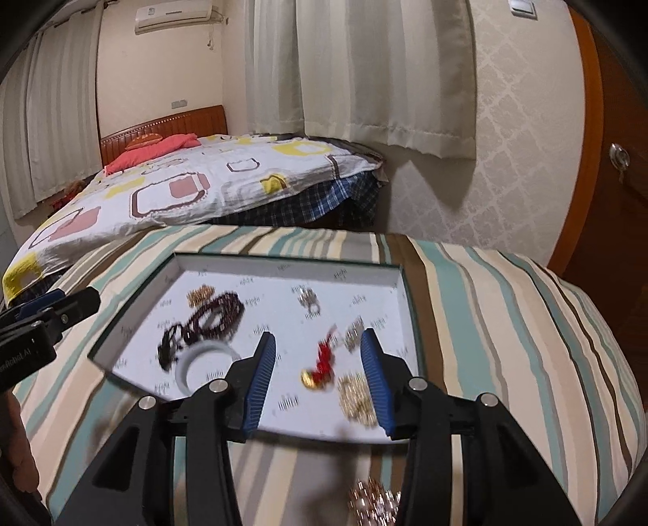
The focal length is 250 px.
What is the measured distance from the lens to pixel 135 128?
163.4 centimetres

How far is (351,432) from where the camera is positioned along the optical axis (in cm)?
17.0

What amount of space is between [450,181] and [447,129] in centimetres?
20.1

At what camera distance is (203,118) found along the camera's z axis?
6.644ft

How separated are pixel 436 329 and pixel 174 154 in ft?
6.392

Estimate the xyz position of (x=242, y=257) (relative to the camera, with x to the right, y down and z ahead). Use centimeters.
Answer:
(-9.9, -2.7, 32.3)

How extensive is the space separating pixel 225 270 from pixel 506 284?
0.424 m

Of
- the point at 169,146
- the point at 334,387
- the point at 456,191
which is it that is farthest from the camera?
the point at 169,146

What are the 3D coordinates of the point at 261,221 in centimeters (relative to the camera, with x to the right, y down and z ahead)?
(-17.4, -17.9, 76.6)

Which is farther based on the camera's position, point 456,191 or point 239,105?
point 239,105

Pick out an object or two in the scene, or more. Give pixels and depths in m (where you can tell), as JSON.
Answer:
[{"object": "white bangle", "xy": [203, 356]}, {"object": "white tray", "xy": [284, 279], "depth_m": 0.327}, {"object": "red charm", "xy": [324, 362], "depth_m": 0.214}, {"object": "striped cloth", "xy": [506, 324], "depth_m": 0.248}, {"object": "gold chain", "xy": [357, 399]}, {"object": "dark beaded bracelet", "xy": [219, 316]}]

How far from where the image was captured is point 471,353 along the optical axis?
0.727 feet

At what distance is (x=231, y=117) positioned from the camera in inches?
81.44

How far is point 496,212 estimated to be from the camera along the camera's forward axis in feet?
2.000

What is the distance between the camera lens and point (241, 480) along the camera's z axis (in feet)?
0.442

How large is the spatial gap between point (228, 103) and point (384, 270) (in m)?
2.672

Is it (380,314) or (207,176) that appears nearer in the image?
(380,314)

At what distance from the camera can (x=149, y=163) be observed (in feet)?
4.306
